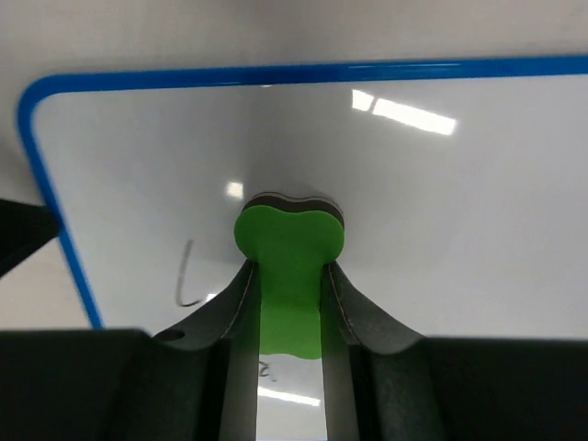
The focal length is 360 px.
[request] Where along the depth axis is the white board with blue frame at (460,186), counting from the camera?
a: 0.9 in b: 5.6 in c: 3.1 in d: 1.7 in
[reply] b
